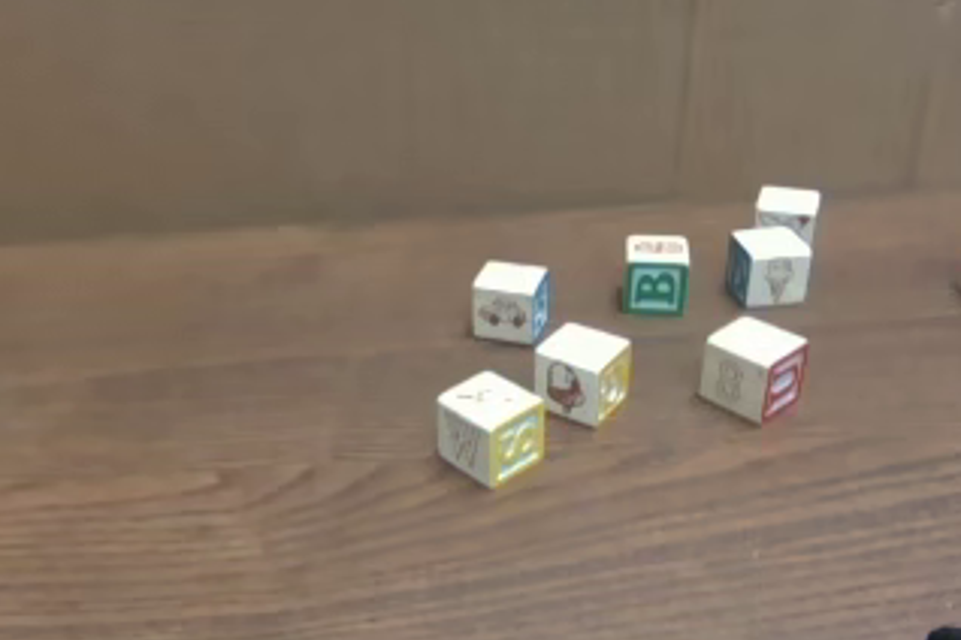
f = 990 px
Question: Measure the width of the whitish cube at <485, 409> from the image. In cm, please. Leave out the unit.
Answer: 4.0

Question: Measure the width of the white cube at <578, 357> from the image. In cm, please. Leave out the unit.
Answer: 4.0

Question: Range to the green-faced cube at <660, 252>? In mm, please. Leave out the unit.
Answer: 491

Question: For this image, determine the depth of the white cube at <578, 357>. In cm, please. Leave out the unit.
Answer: 41.0

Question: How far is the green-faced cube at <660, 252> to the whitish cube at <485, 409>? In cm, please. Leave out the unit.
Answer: 16.3

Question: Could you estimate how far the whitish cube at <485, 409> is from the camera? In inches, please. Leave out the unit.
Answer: 15.0

